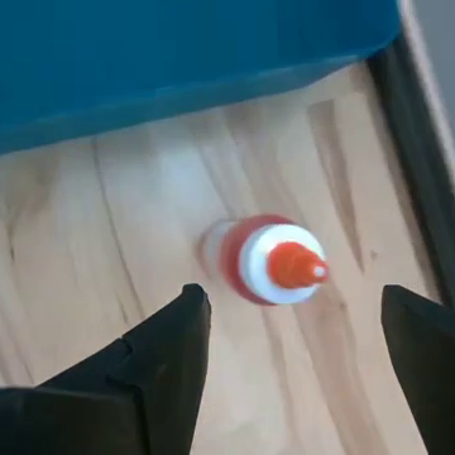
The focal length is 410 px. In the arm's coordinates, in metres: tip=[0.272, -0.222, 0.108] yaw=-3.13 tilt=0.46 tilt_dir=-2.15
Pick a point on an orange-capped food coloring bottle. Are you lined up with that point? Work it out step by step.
Orange-capped food coloring bottle: at (263, 252)
Spot straight below the gripper: (269, 287)
Gap right in the picture ≈ -0.002 m
Gap up in the picture ≈ 0.011 m
Picture right, in the arm's axes = (cos(yaw), sin(yaw)) = (cos(-3.13), sin(-3.13)) = (-1.000, -0.012)
Picture up, in the arm's axes = (-sin(yaw), cos(yaw)) = (0.012, -1.000)
Move = gap right × picture right + gap up × picture up = -0.002 × (-1.000, -0.012) + 0.011 × (0.012, -1.000) = (0.002, -0.011) m
Goal = tip + move = (0.272, -0.222) + (0.002, -0.011) = (0.274, -0.233) m
Distance to move = √(0.002² + (-0.011)²) = 0.011 m
Lined up (within 0.02 m)? 0.011 < 0.02, so yes
